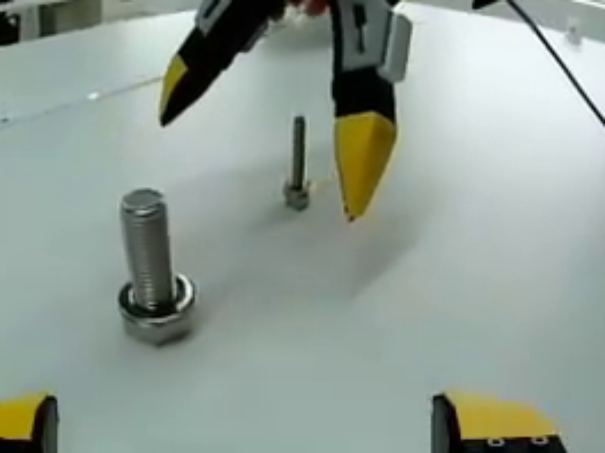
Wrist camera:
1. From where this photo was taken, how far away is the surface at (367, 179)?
0.216 m
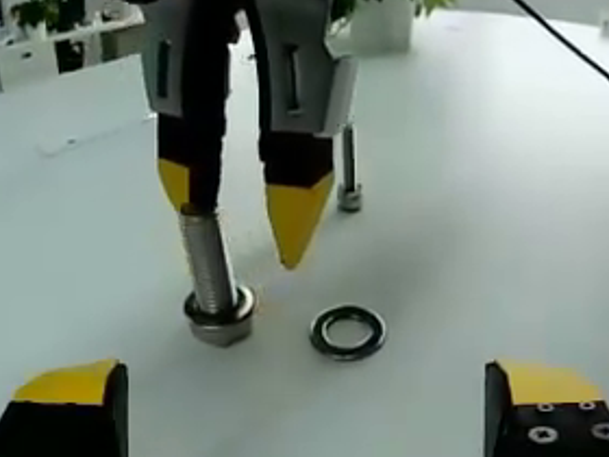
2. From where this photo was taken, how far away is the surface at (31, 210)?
0.342 m
